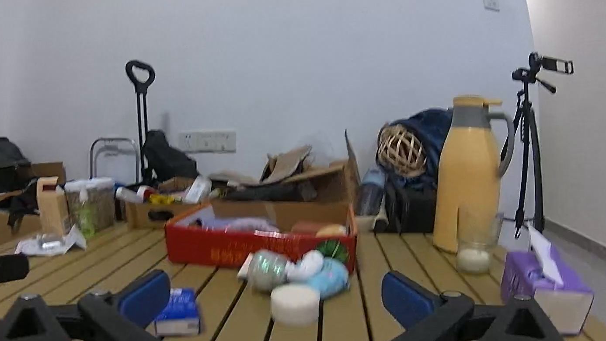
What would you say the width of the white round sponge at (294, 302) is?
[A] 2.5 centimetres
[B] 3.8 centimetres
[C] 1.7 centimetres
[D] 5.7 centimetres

D

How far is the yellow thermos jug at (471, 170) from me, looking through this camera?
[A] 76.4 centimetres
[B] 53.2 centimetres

B

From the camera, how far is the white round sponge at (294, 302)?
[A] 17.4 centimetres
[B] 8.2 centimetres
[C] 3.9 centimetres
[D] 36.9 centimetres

D

